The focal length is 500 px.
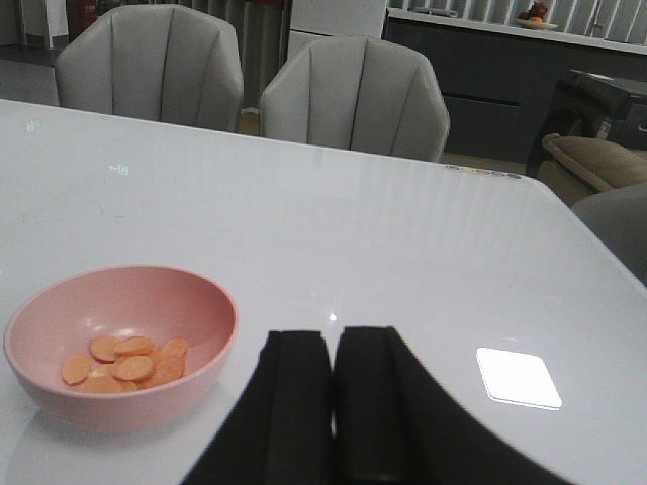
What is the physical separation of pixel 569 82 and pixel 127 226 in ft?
6.643

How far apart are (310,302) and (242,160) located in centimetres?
39.5

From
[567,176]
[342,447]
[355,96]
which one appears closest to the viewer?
[342,447]

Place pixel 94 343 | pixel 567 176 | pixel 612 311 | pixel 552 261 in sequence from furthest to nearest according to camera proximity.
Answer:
pixel 567 176, pixel 552 261, pixel 612 311, pixel 94 343

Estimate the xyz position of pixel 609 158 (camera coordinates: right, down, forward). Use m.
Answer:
(0.803, -0.203, 1.398)

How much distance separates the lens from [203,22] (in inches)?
52.93

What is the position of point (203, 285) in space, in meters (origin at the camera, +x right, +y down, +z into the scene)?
(-0.087, 0.041, 0.372)

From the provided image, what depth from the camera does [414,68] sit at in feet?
4.201

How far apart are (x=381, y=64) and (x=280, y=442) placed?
132.7 centimetres

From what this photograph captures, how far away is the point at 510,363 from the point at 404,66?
3.345ft

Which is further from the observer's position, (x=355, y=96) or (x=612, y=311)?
(x=355, y=96)

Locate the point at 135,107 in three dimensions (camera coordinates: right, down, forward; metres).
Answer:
(-0.509, -0.340, 1.380)

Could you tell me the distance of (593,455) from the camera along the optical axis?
1.132 ft

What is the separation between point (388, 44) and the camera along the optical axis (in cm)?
133.3

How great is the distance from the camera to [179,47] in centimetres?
135.3

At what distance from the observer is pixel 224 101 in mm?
1279

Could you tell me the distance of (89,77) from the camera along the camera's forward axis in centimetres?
130.2

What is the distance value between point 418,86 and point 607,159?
0.591 metres

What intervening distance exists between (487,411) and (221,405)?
193mm

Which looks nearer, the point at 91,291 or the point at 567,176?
the point at 91,291

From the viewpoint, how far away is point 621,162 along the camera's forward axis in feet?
4.470

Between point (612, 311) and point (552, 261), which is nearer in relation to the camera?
point (612, 311)

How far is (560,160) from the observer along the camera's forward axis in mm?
1557
